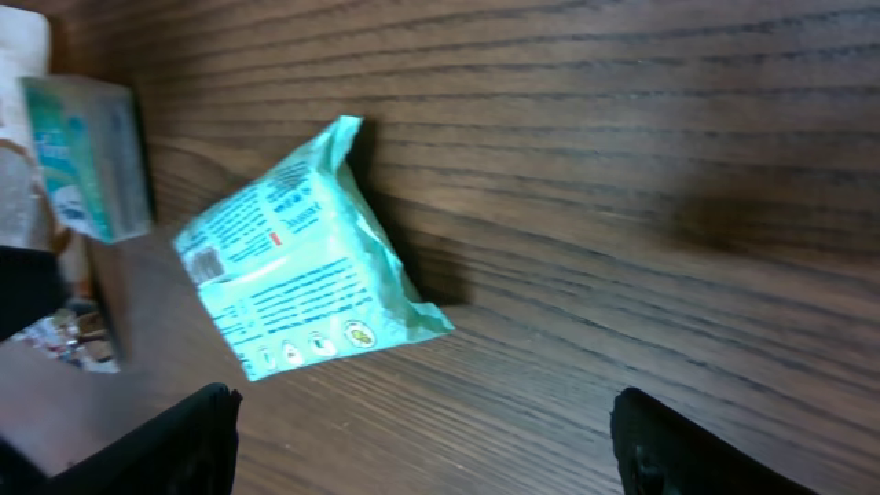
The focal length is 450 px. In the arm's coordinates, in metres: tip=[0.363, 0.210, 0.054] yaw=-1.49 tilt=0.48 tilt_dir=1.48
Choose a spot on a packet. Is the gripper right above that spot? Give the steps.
Packet: at (296, 275)
Where the gripper would land: (522, 295)
Error right in the image ≈ -0.075 m
Error up in the image ≈ 0.001 m
Image right, in the arm's axes = (cos(yaw), sin(yaw)) = (cos(-1.49), sin(-1.49)) = (0.081, -0.997)
Image up, in the arm's axes = (-sin(yaw), cos(yaw)) = (0.997, 0.081)
Move = error right * image right + error up * image up = -0.075 * (0.081, -0.997) + 0.001 * (0.997, 0.081) = (-0.005, 0.075) m
Target = tip + move = (0.363, 0.210) + (-0.005, 0.075) = (0.358, 0.285) m
Length of the move = sqrt((-0.005)^2 + 0.075^2) = 0.075 m
Lined up (within 0.02 m)? 0.075 >= 0.02, so no
